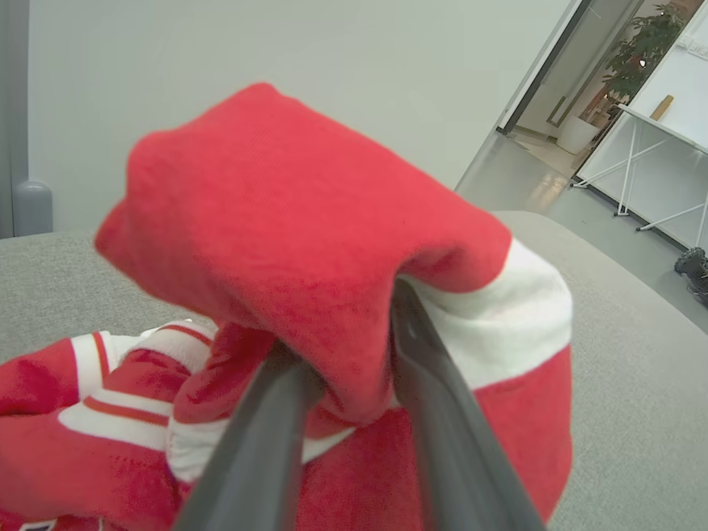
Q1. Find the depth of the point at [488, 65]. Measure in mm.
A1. Close to 822 mm.

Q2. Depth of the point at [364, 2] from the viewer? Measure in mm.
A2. I'd say 568 mm.

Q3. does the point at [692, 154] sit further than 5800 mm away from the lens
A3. No

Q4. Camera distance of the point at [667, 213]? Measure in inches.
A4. 116.5 in or so.

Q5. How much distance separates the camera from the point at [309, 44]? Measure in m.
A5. Roughly 0.566 m from the viewpoint.

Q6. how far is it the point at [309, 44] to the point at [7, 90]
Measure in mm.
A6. 375 mm

